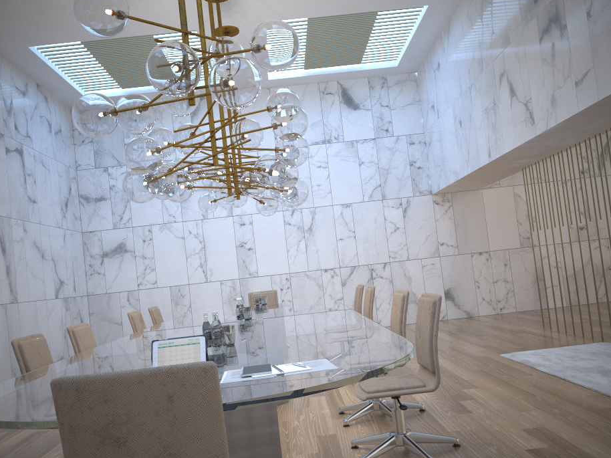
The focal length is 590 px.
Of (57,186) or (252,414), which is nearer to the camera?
(252,414)

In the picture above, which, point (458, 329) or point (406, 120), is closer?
point (458, 329)

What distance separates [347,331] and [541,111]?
4.37 meters

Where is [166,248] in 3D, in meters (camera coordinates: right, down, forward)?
(-2.75, 0.38, 11.68)

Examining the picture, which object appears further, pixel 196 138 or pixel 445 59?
pixel 445 59

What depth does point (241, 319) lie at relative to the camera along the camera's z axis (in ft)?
18.9

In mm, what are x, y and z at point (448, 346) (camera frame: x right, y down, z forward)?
(1965, 1622, 8182)

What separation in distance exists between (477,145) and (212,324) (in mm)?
6510

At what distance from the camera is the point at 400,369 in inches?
269

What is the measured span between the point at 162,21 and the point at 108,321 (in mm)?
5978

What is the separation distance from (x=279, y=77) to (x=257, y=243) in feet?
10.7

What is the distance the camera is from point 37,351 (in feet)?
13.5

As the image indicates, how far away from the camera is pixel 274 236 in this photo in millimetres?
11756

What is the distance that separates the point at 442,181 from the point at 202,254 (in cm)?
483

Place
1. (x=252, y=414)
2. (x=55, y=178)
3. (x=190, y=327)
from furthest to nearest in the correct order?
(x=55, y=178), (x=190, y=327), (x=252, y=414)

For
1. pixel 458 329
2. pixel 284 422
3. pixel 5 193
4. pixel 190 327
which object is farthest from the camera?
pixel 458 329

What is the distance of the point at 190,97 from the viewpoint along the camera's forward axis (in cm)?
365

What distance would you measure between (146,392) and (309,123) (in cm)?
1056

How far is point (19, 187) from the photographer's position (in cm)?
907

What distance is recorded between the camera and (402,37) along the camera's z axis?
10.4 metres

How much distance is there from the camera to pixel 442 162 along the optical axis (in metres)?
10.9

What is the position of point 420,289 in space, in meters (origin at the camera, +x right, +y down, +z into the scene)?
(2.28, 1.19, 11.75)

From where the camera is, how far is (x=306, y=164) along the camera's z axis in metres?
11.9
